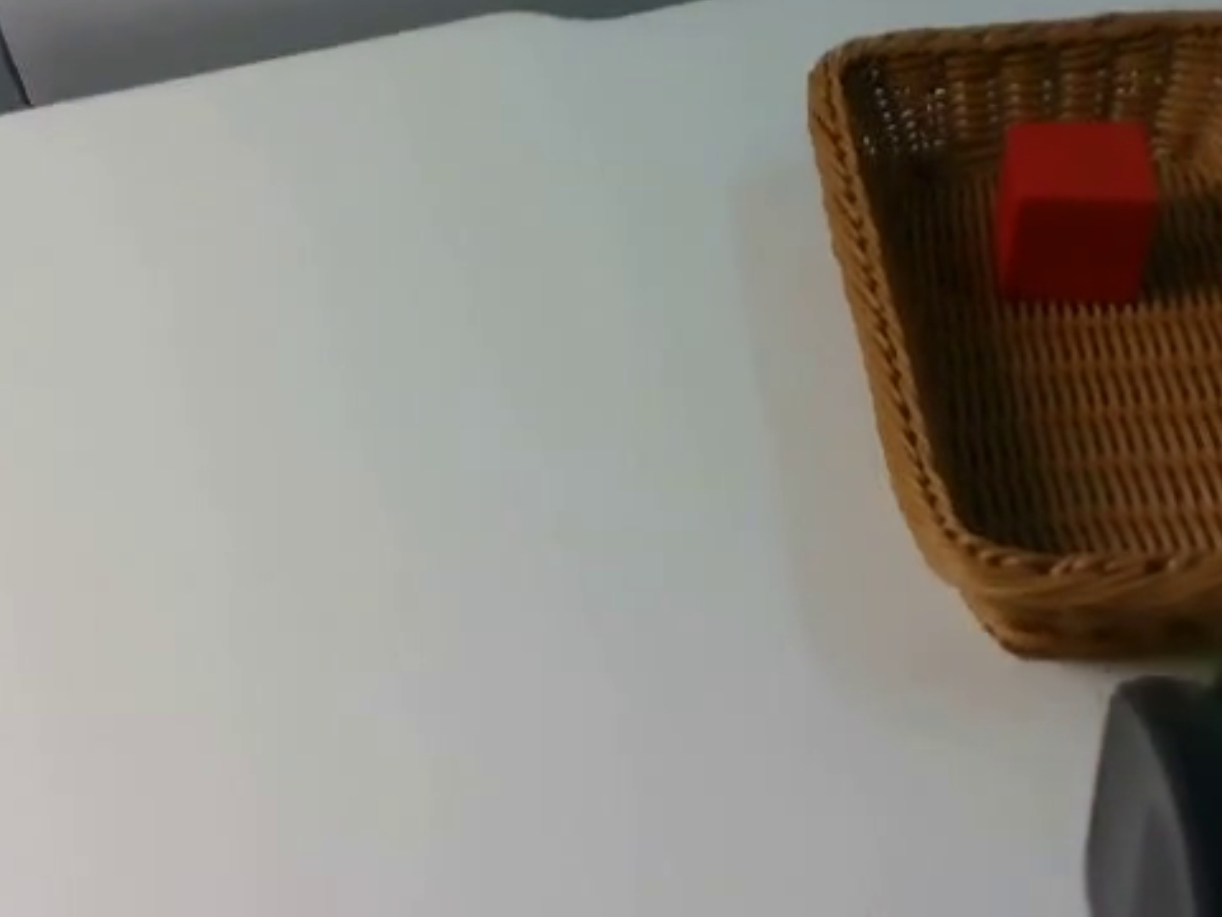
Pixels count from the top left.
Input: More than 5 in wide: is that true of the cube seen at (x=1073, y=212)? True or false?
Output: False
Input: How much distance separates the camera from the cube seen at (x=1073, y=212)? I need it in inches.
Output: 23 in
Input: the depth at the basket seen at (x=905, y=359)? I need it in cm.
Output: 52 cm
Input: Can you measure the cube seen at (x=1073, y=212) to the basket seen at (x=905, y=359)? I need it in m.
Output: 0.11 m
